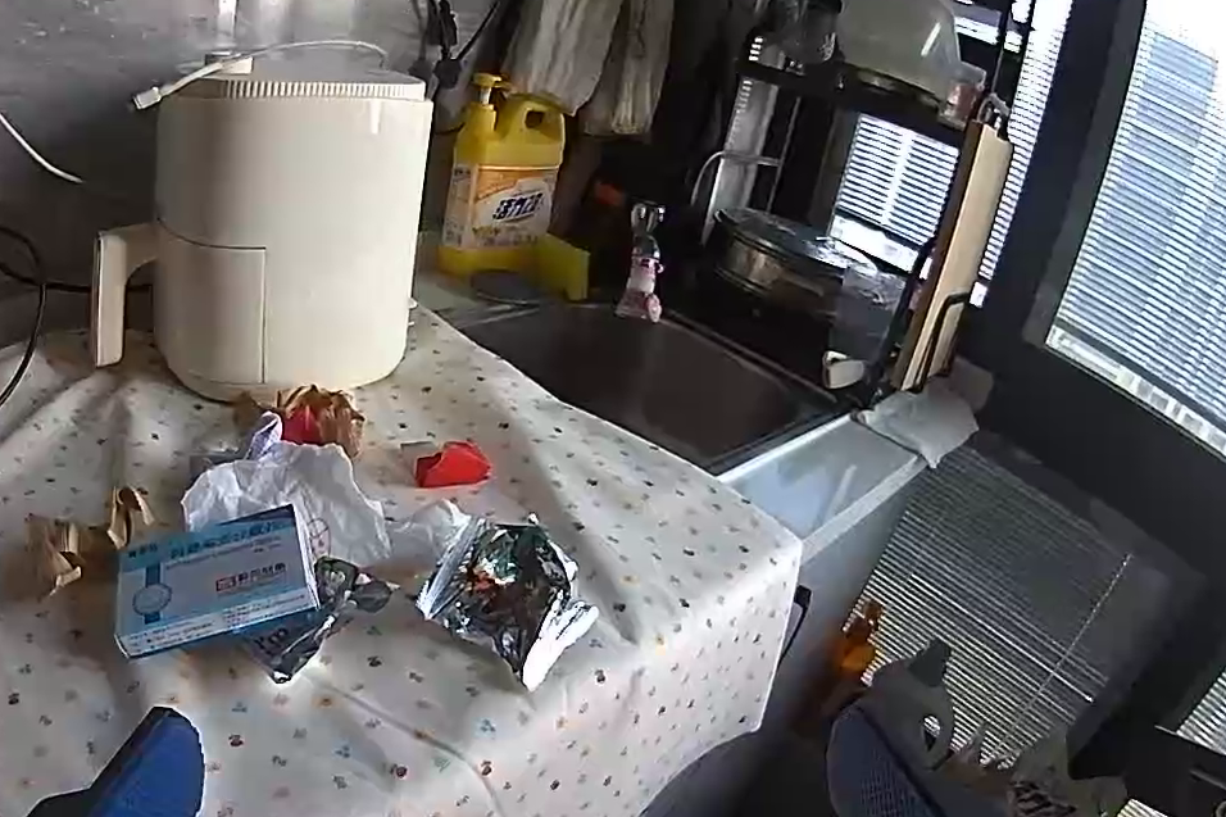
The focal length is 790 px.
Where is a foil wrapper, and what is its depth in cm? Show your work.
Position in the image: (500, 588)
Edges: (452, 543), (567, 645)
Size in the image = √((567 − 452)² + (645 − 543)²) = 154 px
Actual size ≈ 8.5 cm
Depth = focal length × actual size ÷ size in the image = 790 × 8.5 ÷ 154 = 43.6 cm
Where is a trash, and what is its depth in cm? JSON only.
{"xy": [73, 553], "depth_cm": 39.0}
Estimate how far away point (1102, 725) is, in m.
0.849
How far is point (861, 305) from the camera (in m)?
0.793
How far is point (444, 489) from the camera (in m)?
0.553
